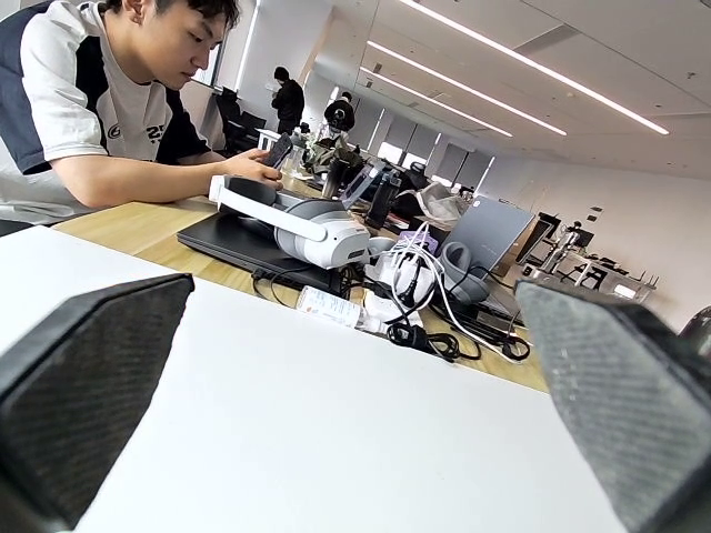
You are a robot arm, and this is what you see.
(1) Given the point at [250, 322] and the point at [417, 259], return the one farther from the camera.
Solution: the point at [417, 259]
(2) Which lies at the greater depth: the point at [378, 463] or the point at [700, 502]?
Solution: the point at [378, 463]
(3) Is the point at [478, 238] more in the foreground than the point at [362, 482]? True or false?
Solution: false
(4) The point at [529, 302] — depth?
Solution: 3.2 in
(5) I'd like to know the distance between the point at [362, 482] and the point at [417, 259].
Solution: 15.8 in
